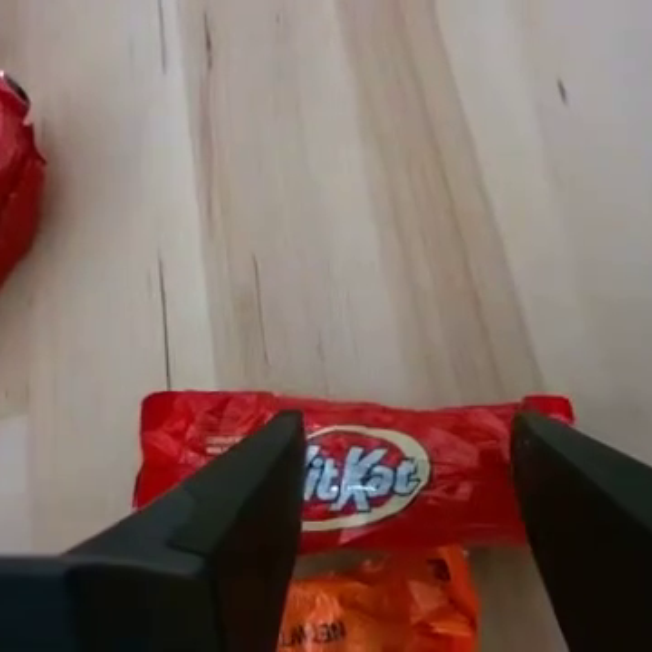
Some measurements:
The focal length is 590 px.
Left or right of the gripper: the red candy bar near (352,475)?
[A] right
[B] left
[B]
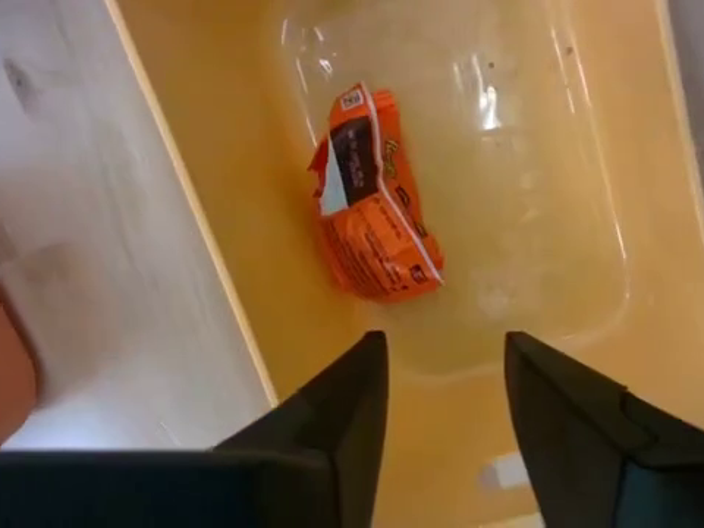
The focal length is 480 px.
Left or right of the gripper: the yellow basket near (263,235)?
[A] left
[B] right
[A]
